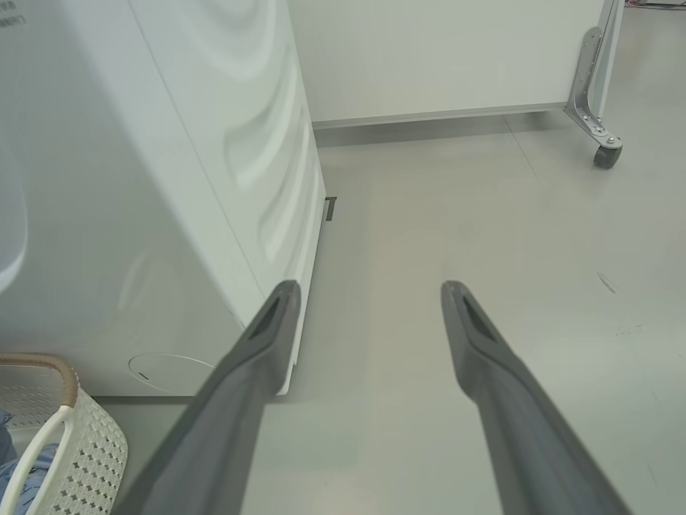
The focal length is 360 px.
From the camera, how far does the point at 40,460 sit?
321mm

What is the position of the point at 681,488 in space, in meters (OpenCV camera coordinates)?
(0.356, 0.241, 0.332)

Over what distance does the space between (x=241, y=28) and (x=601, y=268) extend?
0.620 meters

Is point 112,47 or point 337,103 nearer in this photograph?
point 112,47

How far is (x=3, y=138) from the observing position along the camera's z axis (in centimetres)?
21.8

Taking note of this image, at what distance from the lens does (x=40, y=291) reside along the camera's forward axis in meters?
0.315

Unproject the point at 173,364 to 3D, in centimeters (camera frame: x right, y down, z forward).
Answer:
(-19.3, 12.1, 40.3)

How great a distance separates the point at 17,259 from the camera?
0.953 ft

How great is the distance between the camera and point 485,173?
0.859 m

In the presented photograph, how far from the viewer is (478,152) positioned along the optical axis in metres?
0.938

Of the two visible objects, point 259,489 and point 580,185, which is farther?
point 580,185

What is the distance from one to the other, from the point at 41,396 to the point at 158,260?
0.336 metres

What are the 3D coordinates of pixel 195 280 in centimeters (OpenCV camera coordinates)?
(-12.2, 1.9, 29.8)

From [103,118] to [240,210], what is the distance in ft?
0.502

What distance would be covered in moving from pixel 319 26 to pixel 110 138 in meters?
0.772

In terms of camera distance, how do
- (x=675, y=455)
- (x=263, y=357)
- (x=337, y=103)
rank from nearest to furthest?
(x=263, y=357), (x=675, y=455), (x=337, y=103)

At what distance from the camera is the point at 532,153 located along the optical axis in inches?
35.27

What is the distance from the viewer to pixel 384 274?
64.6 cm

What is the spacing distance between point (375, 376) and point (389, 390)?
0.029 meters

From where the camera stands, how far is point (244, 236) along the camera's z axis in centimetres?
35.7

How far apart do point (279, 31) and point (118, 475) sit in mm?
613

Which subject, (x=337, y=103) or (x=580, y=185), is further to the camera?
(x=337, y=103)

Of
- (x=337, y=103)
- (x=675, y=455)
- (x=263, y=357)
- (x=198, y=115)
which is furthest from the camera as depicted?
(x=337, y=103)
